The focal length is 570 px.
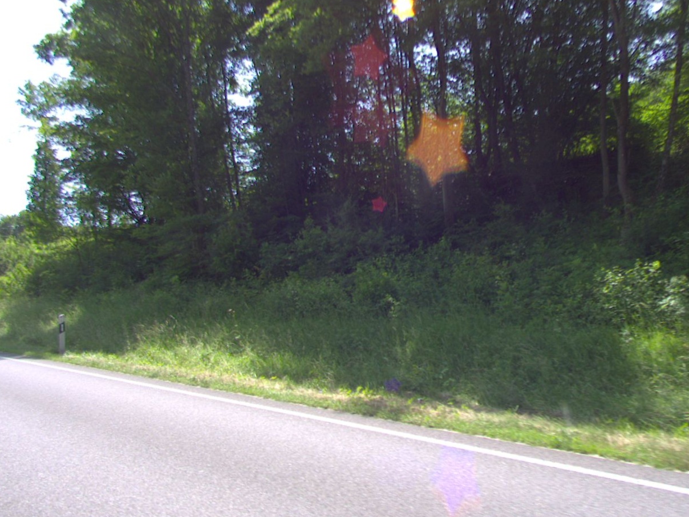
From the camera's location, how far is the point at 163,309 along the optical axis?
70.7 ft

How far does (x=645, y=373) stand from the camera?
8.41 meters

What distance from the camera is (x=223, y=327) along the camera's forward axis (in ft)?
56.3

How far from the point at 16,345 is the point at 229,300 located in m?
7.07

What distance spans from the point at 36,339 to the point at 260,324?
367 inches

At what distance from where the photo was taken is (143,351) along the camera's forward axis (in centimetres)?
1562

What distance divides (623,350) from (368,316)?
21.0 ft

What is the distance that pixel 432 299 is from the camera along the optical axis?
14.8 metres

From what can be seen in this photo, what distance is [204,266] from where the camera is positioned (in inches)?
1078

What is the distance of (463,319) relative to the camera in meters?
12.0

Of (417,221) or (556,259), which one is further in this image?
(417,221)

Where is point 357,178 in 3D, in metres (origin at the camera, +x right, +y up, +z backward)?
(0.68, 3.79, -28.23)

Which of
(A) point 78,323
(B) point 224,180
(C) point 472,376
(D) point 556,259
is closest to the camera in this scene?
(C) point 472,376

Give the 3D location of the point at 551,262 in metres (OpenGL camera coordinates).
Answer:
(5.77, -0.11, -15.55)

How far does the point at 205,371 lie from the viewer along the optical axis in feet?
38.8

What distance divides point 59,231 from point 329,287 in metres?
26.9

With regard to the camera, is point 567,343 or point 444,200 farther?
point 444,200

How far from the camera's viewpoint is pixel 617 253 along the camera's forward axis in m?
14.9

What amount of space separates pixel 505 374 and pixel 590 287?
2.50 meters

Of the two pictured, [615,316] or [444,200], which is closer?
[615,316]

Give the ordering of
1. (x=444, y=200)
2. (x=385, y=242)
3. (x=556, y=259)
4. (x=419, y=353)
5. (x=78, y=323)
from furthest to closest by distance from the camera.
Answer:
(x=78, y=323), (x=444, y=200), (x=385, y=242), (x=556, y=259), (x=419, y=353)

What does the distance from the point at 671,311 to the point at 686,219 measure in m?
5.91

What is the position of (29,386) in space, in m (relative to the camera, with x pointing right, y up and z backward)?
(-5.50, -2.18, -10.24)
